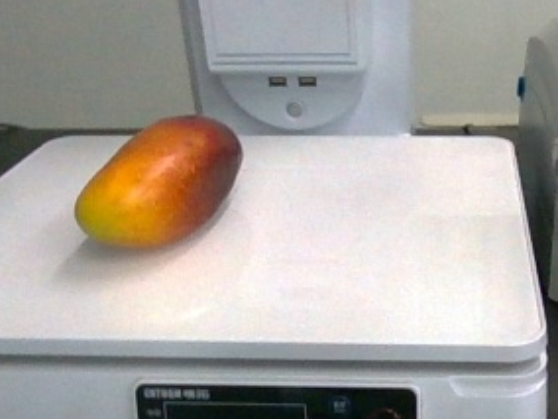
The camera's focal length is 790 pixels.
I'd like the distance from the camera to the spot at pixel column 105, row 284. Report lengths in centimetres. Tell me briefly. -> The spot at pixel column 105, row 284 sits 42.9 centimetres from the camera.
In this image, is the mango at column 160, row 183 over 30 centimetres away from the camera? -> yes
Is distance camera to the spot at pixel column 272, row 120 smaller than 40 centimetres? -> no
